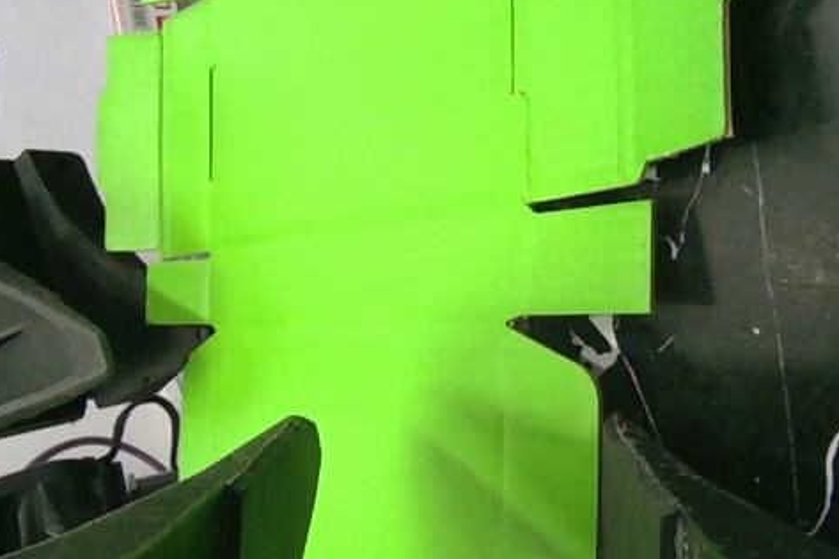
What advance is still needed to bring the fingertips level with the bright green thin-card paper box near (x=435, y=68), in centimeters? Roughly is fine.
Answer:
7
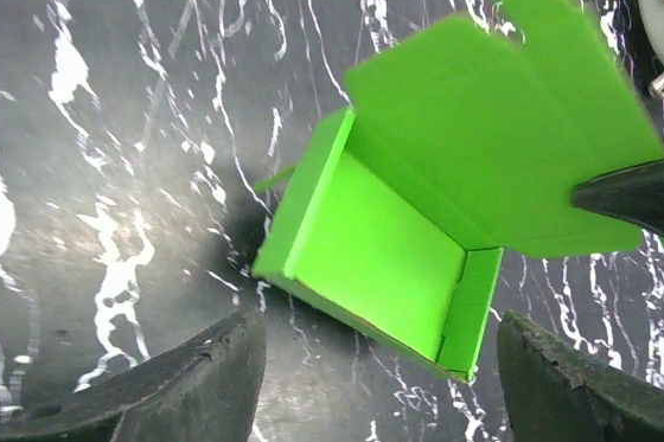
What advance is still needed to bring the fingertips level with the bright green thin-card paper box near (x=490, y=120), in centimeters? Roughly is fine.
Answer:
9
